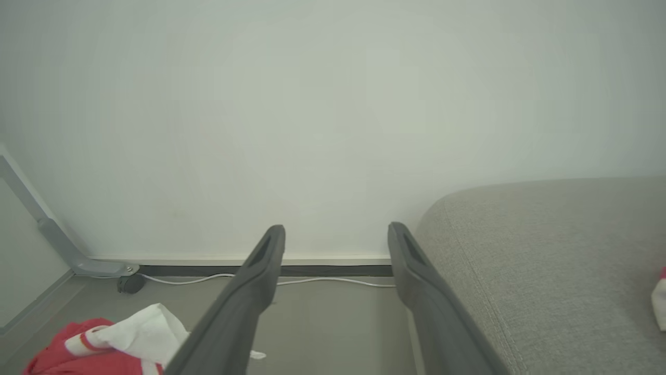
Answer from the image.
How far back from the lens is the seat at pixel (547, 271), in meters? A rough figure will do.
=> The camera is 0.23 m from the seat at pixel (547, 271).
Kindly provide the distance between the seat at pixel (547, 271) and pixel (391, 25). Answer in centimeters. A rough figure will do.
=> Roughly 40 cm in a straight line.
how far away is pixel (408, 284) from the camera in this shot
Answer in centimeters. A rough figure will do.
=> Roughly 8 cm.
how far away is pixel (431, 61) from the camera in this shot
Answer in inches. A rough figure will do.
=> Approximately 17 in.
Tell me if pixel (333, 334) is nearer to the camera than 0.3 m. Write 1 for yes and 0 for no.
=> 0
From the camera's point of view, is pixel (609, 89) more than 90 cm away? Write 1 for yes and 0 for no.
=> 0
